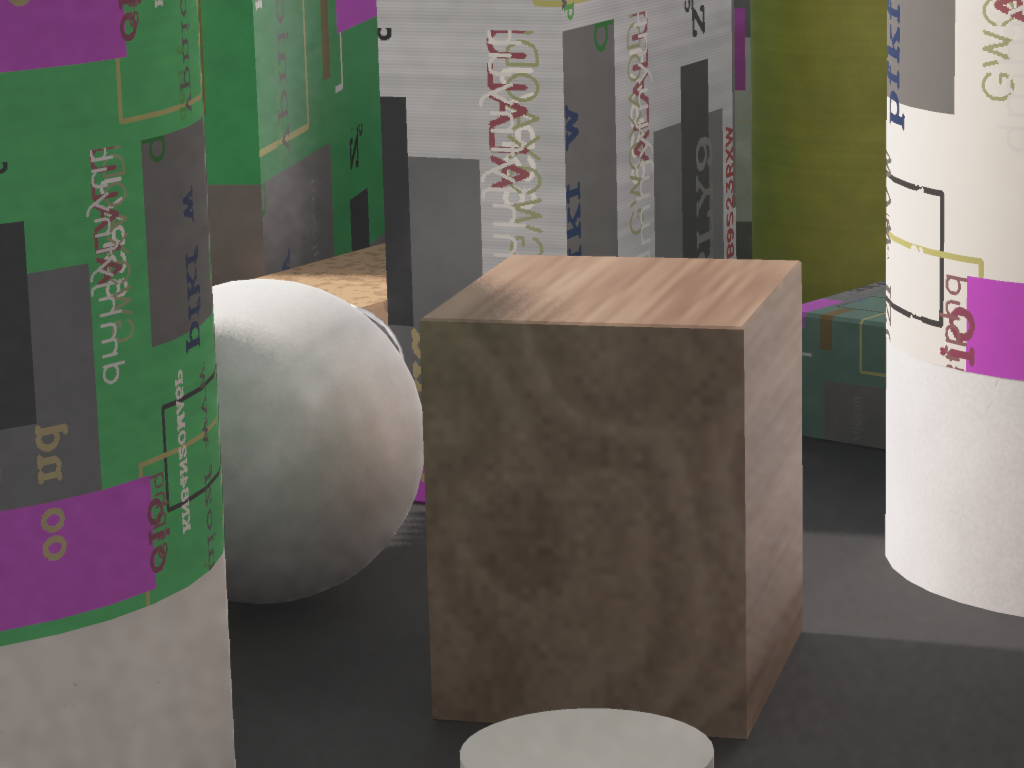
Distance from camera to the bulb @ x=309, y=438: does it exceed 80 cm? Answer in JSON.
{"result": false}
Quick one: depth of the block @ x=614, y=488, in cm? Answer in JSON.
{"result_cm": 40.7}
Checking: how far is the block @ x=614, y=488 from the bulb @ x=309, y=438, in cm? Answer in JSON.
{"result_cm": 6.8}
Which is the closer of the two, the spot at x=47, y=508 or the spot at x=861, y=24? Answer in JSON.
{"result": "spot at x=47, y=508"}
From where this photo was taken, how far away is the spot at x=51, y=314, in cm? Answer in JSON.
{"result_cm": 33.0}
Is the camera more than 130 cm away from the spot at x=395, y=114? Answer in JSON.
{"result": false}
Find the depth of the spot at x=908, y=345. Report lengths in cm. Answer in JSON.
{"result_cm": 47.7}
